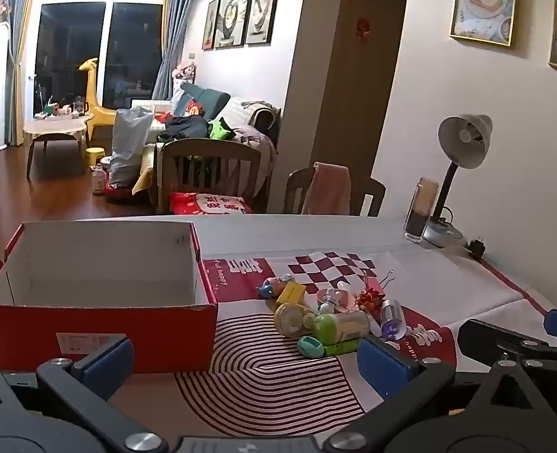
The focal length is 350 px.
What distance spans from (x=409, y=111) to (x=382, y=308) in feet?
3.545

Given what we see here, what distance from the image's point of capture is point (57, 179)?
2.772m

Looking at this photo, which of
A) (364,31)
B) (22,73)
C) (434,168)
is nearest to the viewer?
(434,168)

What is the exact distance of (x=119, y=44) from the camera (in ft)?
12.980

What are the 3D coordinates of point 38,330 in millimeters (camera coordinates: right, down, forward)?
(-250, 105, 292)

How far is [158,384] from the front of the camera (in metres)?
0.354

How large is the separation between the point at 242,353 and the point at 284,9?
2523mm

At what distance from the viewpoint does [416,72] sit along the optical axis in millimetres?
1285

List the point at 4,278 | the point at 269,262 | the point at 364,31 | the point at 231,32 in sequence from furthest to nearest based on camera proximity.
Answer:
the point at 231,32 → the point at 364,31 → the point at 269,262 → the point at 4,278

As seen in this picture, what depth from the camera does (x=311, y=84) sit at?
2.312m

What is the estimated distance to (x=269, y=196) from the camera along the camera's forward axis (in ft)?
8.085

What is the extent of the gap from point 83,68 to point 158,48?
106.8 cm

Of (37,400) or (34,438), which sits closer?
(34,438)

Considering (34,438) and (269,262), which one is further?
(269,262)

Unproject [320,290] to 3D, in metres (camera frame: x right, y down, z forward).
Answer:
(0.077, 0.114, 0.622)

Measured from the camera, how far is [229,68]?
10.709 ft

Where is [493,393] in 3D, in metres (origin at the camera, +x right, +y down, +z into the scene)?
(0.058, 0.042, 0.071)

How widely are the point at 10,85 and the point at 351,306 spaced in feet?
16.026

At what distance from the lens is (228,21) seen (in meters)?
3.172

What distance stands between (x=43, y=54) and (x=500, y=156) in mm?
5068

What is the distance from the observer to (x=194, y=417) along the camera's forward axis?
1.074 ft

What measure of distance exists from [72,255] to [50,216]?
7.018ft

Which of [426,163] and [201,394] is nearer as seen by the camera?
[201,394]
